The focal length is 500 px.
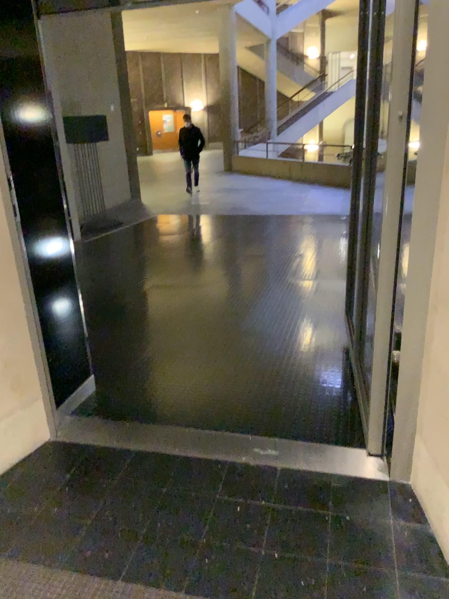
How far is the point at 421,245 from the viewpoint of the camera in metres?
1.48

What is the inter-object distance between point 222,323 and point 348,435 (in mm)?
1401

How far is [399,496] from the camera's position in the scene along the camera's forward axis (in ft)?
5.71

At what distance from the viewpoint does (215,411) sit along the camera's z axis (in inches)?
91.7

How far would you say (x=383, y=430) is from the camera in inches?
74.2

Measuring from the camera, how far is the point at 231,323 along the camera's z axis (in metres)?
3.32

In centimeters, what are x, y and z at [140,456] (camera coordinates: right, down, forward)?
(-34, 66, 201)

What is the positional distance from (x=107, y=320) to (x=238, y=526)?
177cm

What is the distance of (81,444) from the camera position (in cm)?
209

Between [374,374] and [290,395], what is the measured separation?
687mm

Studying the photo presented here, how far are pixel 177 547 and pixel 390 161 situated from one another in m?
1.38

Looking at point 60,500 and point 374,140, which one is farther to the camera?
point 374,140

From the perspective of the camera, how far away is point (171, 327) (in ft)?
10.9

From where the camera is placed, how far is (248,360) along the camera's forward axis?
283 cm

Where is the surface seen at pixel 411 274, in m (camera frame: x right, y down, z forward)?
(0.59, -0.06, 1.55)

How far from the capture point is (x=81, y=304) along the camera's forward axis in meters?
2.48

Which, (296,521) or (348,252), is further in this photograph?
(348,252)

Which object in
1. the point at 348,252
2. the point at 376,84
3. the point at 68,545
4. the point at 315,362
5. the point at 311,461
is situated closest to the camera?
the point at 68,545

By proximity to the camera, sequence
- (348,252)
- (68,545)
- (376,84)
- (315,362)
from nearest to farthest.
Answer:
(68,545) < (376,84) < (348,252) < (315,362)

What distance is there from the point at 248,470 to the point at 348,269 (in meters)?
1.10

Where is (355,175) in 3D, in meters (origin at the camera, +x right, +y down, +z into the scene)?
(0.60, -0.54, 2.27)

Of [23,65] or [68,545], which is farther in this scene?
[23,65]

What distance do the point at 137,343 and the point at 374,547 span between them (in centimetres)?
192
